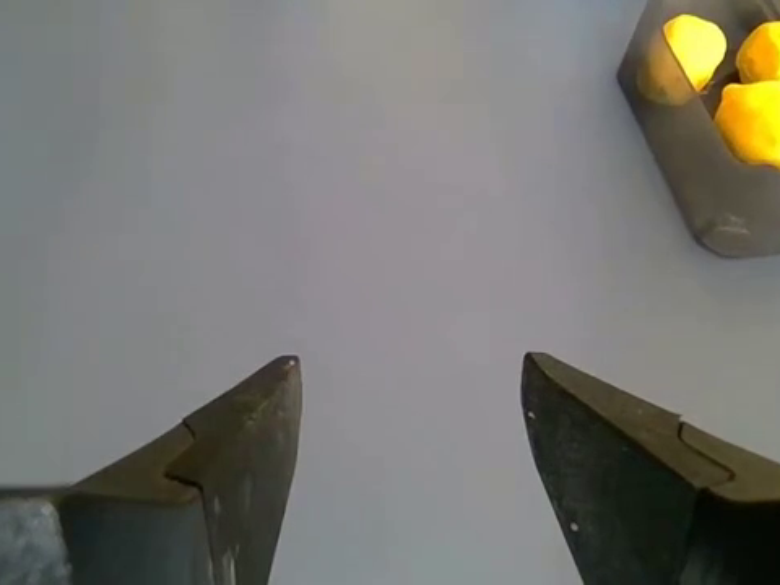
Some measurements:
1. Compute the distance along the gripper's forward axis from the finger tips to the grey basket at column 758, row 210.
approximately 20.3 centimeters
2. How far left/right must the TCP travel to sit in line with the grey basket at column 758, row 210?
right 21.9 centimeters
